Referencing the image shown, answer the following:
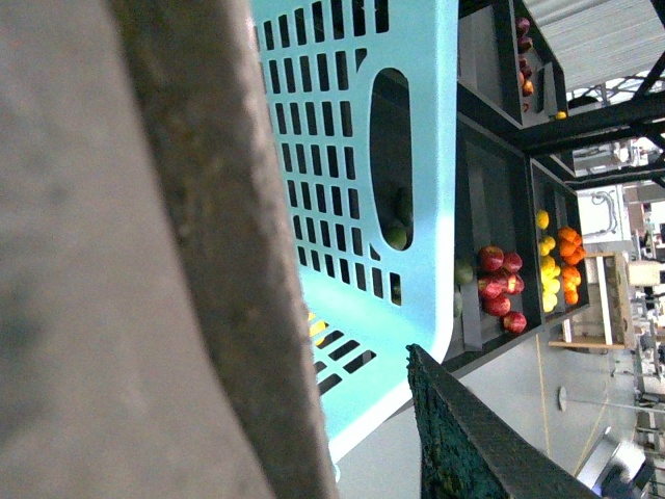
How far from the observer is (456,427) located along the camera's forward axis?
0.07 meters

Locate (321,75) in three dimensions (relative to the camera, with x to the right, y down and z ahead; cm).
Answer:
(-0.6, -11.1, 25.4)

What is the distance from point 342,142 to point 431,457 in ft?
0.69

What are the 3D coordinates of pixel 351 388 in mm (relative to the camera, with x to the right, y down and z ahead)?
(12, 78, 243)

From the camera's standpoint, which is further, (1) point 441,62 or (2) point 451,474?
(1) point 441,62

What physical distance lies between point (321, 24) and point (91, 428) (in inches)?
9.96

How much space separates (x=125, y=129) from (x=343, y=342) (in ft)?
0.81

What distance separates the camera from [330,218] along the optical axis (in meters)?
0.29

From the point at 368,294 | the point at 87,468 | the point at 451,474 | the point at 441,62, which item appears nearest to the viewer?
the point at 87,468

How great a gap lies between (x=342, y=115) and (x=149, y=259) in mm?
223

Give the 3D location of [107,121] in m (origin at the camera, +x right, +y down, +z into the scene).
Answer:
(-0.028, -0.017, 0.051)

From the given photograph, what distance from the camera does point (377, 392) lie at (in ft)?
0.78

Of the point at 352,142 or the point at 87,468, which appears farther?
the point at 352,142

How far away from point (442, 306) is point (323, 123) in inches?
5.40

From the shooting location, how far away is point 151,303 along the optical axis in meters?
0.05

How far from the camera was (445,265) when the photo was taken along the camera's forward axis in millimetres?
248

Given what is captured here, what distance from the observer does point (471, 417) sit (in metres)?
0.07

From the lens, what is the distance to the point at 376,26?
221 millimetres

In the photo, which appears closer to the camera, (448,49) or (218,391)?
(218,391)

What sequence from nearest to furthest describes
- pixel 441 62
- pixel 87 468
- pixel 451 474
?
pixel 87 468 → pixel 451 474 → pixel 441 62

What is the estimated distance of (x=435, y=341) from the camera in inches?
10.24

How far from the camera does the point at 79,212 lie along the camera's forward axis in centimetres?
4.7

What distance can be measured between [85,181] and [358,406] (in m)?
0.21
